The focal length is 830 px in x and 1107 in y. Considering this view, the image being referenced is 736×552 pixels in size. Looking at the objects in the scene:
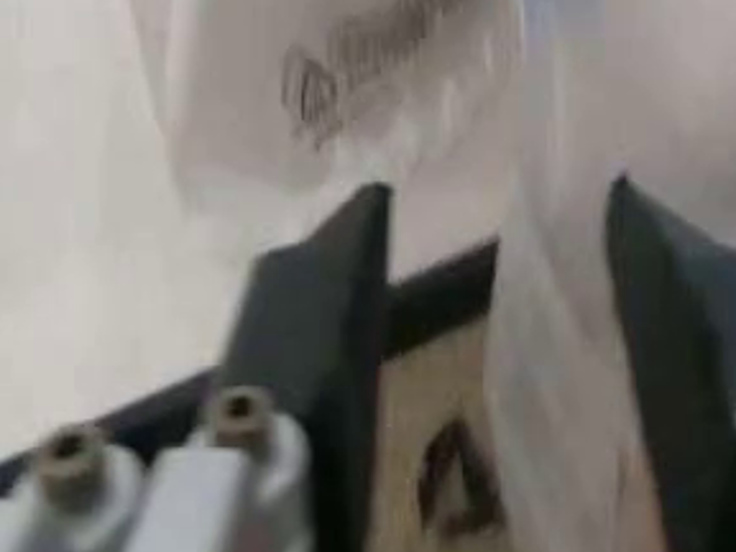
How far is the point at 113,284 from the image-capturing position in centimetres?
43.8

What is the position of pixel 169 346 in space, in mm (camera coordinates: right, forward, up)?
(-110, 481, -29)

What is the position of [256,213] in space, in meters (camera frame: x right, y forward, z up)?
(-0.043, 0.335, 0.019)

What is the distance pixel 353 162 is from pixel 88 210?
13.6 cm

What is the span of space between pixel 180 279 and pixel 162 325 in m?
0.028

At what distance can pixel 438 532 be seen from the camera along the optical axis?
503mm

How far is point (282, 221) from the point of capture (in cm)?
34.3

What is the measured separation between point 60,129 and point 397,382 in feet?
0.838

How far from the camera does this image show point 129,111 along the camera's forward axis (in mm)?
382

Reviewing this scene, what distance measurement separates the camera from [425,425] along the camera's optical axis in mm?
536

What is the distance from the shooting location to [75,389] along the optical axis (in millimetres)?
472

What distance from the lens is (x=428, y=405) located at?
1.785 feet

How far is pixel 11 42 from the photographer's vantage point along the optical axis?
13.49 inches

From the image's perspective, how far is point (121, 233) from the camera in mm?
420

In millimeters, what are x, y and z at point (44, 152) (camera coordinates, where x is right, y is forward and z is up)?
(-141, 378, 41)
